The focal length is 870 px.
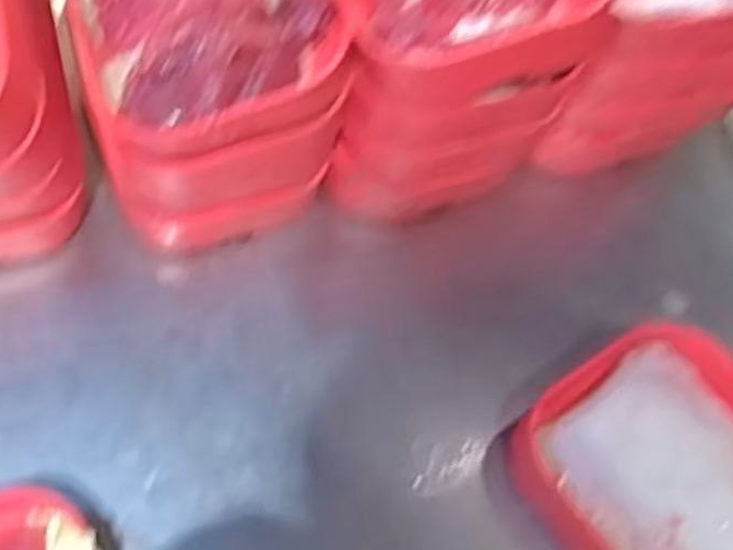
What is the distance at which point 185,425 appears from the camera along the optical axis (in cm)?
44.0

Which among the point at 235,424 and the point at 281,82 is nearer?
the point at 281,82

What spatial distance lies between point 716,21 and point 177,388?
325 millimetres

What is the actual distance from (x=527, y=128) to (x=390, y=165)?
76mm

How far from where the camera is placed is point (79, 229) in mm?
481

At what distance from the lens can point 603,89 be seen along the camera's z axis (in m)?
0.50

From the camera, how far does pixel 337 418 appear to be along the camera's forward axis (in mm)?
463

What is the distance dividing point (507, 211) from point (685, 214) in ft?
0.33

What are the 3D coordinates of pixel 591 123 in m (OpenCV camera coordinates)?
(0.120, -0.085, 0.516)

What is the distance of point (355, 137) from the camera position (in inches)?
18.50

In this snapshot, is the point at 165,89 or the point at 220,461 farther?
the point at 220,461

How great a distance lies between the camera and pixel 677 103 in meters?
0.52

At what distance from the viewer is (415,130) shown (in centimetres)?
45.3

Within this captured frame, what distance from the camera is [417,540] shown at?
446mm

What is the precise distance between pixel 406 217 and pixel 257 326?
11.7 cm

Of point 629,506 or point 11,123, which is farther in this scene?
point 629,506

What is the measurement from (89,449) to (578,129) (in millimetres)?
323

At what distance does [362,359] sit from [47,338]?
6.77 inches

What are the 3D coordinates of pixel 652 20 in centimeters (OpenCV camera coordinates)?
(13.7, -12.7, 46.5)

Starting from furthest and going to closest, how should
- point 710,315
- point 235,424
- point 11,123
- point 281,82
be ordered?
point 710,315 > point 235,424 > point 281,82 > point 11,123

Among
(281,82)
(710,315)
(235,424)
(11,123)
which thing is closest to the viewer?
(11,123)

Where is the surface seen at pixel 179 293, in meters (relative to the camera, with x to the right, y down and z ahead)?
(-0.105, 0.010, 0.471)

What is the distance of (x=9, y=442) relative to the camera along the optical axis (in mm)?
418
